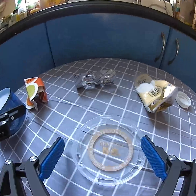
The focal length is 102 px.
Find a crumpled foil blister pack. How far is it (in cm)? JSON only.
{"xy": [94, 78], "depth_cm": 17.1}
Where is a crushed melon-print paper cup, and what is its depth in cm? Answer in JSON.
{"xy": [35, 91], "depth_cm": 13.6}
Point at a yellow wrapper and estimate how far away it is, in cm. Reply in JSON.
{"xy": [155, 94], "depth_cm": 14.7}
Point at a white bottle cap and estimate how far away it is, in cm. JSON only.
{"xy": [183, 99], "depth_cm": 17.0}
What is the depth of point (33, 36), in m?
0.184
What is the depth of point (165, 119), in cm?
14.7
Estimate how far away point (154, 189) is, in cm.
8.5
